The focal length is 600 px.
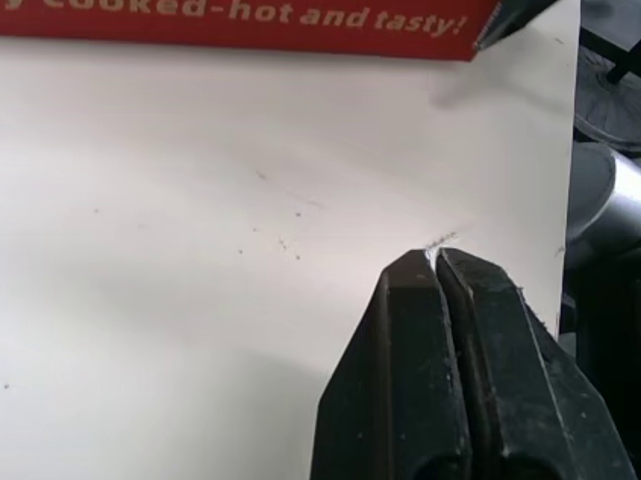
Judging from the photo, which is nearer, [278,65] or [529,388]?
[529,388]

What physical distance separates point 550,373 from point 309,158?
0.415ft

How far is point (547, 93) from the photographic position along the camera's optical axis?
0.236 metres

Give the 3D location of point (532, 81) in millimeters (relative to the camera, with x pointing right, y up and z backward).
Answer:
(87, 66, -236)

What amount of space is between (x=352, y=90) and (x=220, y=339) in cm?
9.9

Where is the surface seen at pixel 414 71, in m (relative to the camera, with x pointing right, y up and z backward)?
(0.035, 0.062, -0.216)

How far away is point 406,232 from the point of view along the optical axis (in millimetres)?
181

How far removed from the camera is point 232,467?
135mm

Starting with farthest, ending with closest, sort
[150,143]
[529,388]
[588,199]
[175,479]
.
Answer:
[588,199] → [150,143] → [175,479] → [529,388]

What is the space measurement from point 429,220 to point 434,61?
0.073 meters

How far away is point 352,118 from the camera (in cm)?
19.5

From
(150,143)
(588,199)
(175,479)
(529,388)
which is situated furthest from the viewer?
(588,199)

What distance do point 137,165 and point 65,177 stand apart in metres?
0.018

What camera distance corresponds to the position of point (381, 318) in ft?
0.241

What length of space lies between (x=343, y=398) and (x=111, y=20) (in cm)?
14.7

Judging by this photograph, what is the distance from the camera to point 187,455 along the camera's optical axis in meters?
0.134

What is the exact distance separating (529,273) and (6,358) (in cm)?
14.5

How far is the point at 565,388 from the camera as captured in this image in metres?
0.064

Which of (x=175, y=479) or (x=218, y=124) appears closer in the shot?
(x=175, y=479)

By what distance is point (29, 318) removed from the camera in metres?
0.138

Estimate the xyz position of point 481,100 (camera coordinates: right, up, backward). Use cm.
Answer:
(6.1, 5.3, -22.0)

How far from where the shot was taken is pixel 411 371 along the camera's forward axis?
0.211 ft

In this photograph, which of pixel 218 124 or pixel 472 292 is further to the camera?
pixel 218 124
